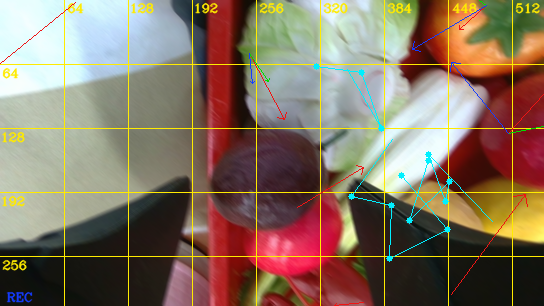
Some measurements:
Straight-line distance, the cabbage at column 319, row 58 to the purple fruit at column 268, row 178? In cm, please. 7.4
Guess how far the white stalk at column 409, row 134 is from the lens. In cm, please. 20.8
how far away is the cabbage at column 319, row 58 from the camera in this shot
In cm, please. 15.2
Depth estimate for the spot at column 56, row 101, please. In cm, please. 12.3
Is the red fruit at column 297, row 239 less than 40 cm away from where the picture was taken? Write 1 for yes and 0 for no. 1
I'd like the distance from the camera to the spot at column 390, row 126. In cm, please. 21.1
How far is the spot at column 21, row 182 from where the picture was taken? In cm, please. 13.5
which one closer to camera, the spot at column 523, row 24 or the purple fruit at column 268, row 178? purple fruit at column 268, row 178
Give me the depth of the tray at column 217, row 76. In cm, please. 16.3
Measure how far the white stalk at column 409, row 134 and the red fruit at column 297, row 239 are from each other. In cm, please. 11.7
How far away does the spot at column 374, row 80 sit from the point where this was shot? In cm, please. 15.1
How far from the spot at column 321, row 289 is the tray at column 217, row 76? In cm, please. 18.7
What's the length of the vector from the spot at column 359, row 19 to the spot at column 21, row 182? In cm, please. 19.6
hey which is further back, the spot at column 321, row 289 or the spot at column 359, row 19 spot at column 321, row 289
